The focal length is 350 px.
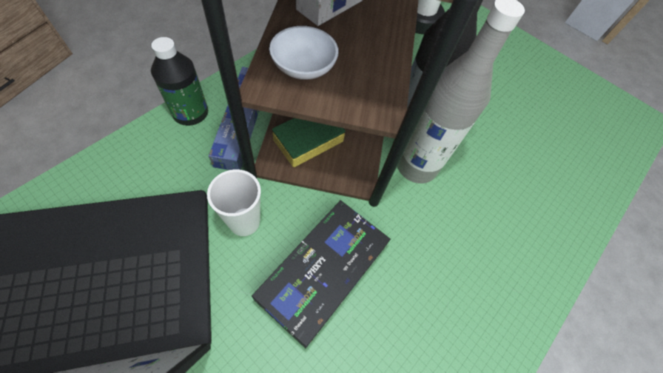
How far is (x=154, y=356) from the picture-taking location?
40.1cm

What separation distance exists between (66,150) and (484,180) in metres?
1.46

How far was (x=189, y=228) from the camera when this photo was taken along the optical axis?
0.51 meters

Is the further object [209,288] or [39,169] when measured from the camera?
[39,169]

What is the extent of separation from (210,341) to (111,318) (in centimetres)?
12.9

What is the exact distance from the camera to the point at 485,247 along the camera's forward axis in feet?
1.80

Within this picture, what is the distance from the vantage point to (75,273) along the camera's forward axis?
0.46 meters

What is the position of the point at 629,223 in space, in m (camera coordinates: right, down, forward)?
(1.189, 0.146, 1.384)

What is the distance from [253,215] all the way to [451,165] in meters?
0.36

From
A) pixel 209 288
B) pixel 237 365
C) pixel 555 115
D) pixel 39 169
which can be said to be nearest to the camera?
pixel 237 365

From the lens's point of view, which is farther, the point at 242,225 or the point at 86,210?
the point at 86,210

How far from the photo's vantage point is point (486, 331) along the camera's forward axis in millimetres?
488

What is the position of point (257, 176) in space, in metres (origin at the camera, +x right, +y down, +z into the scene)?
(-0.122, -0.016, 0.567)

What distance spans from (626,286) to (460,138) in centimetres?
125.0

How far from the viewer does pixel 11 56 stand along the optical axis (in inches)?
52.04

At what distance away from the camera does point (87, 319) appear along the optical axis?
0.44 m

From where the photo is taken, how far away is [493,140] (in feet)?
2.14
